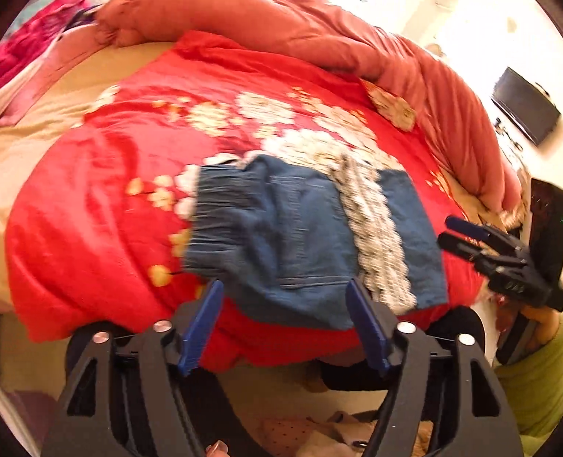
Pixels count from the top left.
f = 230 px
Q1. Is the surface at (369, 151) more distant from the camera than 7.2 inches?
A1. Yes

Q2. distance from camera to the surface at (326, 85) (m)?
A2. 0.526 metres

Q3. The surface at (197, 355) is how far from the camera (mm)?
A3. 75 millimetres

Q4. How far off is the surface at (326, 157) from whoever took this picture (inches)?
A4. 13.1 inches

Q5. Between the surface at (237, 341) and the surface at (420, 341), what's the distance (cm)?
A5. 15.9 centimetres

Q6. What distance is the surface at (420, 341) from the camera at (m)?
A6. 0.063 metres

